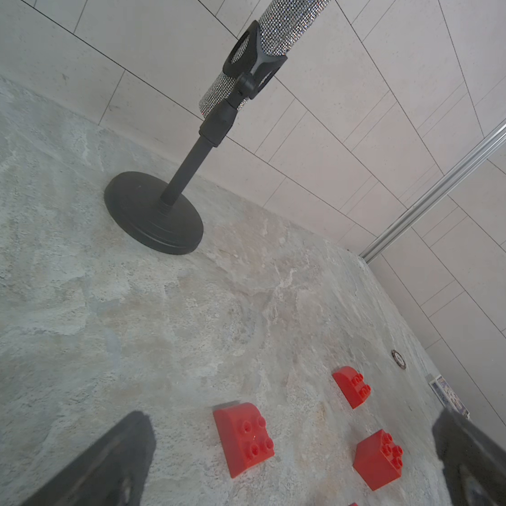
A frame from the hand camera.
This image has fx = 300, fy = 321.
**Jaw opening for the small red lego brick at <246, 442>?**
~3.4 cm

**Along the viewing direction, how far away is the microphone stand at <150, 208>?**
~32.0 cm

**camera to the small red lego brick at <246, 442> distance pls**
~22.3 cm

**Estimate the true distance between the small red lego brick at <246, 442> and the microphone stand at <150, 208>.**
~23.0 cm

